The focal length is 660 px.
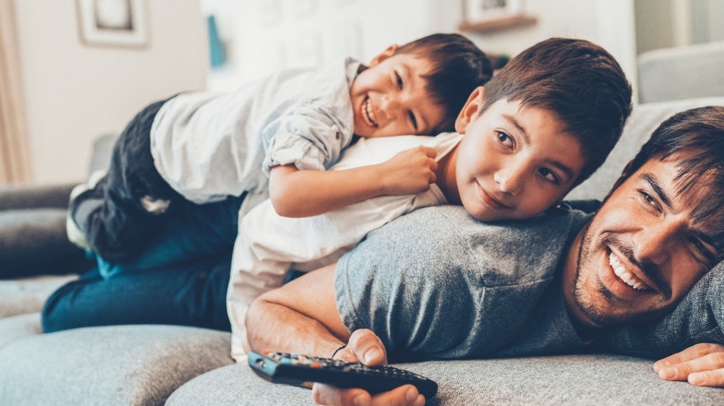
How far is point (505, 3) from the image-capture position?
4437mm

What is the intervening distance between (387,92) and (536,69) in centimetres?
36

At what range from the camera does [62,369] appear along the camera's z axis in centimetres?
130

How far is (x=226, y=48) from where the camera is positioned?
6100 mm

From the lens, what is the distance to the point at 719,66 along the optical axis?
6.94 feet

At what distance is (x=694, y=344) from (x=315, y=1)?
4.60 metres

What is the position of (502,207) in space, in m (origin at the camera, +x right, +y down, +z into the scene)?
(0.22, 0.01, 1.05)

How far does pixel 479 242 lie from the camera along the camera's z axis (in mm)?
998

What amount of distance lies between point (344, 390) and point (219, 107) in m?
0.90

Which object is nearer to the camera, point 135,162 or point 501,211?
point 501,211

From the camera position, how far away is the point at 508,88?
3.66 ft

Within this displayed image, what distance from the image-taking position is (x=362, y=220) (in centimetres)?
115

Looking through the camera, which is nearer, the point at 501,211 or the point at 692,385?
the point at 692,385

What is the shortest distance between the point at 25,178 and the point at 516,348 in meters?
3.49

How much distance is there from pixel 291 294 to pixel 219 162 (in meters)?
0.41

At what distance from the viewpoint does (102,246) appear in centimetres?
164

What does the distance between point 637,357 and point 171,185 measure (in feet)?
3.38

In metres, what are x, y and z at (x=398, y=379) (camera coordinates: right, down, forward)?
(0.04, 0.21, 0.79)

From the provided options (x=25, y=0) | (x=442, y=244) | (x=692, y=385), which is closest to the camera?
(x=692, y=385)

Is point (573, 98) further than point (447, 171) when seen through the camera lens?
No

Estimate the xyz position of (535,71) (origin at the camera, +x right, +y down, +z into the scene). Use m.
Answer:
(0.28, -0.22, 1.08)

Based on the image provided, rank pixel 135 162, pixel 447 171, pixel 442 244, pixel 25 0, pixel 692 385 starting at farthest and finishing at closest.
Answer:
pixel 25 0 → pixel 135 162 → pixel 447 171 → pixel 442 244 → pixel 692 385

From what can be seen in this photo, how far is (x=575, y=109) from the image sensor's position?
1.02m
